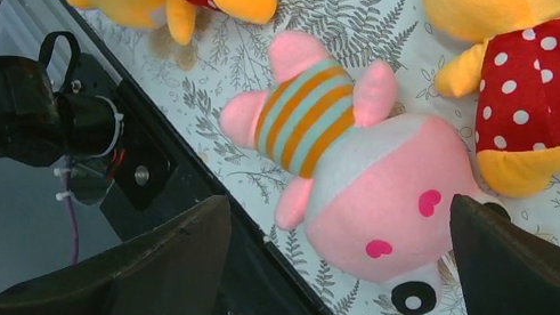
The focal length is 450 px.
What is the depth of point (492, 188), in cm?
28.5
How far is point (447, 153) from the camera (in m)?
0.27
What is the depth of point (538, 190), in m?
0.28
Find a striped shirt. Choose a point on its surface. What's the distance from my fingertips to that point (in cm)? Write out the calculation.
Where the fingertips would meet: at (339, 205), depth ≈ 14.9 cm
Striped shirt: at (306, 114), depth ≈ 30.3 cm
Forward = object depth - fingertip depth = 30.3 - 14.9 = 15.4 cm
Right of the fingertips ≈ -2.4 cm
Down from the fingertips ≈ -4.1 cm
Total distance = √(forward² + right² + down²) = √(15.4² + (-2.4)² + (-4.1)²) = 16.1 cm
